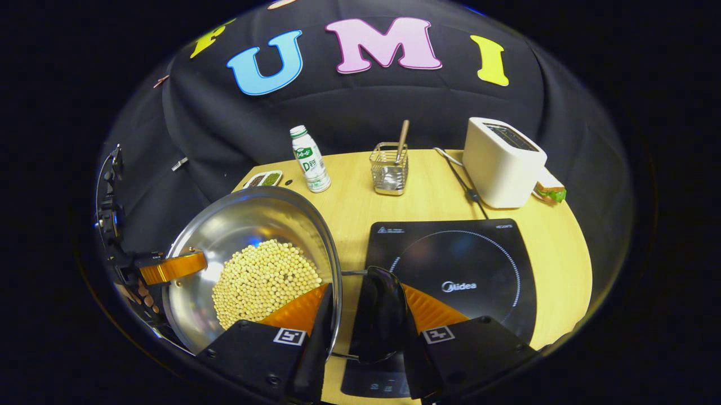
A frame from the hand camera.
Compared with the table at x=439, y=197, is the cooktop at x=479, y=270 closer to the camera?

Yes.

From the camera, how far is the spot at pixel x=281, y=325? Answer in a sentence.

The depth is 6.8 centimeters.

How much deeper does the spot at pixel x=350, y=260 sit in the image than the spot at pixel x=412, y=305? Tell me briefly.

22.4 centimeters, approximately.

Report the depth value at the spot at pixel x=354, y=87. Answer in a sentence.

It's 51.4 centimeters away.

how far away is the table at x=439, y=197 from the cooktop at x=479, y=270
Tell me briefly.

Somewhere around 23.2 centimeters.

